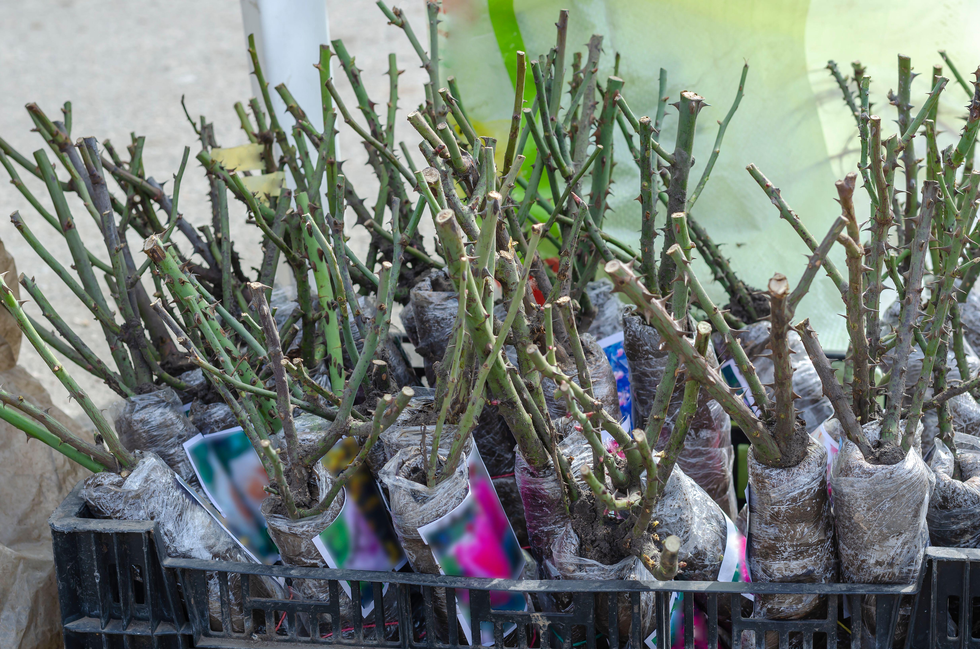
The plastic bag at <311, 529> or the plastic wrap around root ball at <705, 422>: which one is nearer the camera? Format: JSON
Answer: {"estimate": "plastic bag"}
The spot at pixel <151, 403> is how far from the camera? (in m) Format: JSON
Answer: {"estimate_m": 1.074}
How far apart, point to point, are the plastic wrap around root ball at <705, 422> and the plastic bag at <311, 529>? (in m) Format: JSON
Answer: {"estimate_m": 0.393}
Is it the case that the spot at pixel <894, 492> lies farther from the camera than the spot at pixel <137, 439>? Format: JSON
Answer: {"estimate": false}
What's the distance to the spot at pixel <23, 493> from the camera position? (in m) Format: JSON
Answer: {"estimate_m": 1.131}
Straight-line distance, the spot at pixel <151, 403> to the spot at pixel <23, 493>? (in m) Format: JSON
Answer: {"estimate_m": 0.183}
